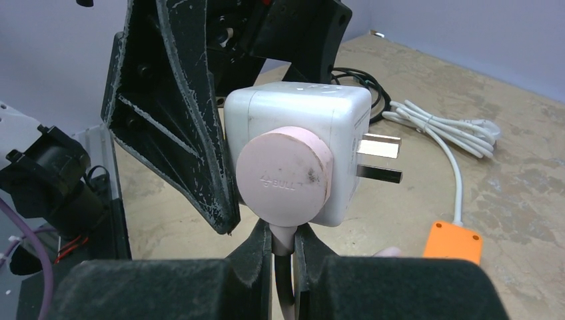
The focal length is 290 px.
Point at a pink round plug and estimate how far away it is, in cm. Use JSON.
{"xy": [285, 160], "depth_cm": 10.1}
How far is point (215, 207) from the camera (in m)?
0.124
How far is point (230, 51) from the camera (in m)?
0.174
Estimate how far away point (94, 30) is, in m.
0.536
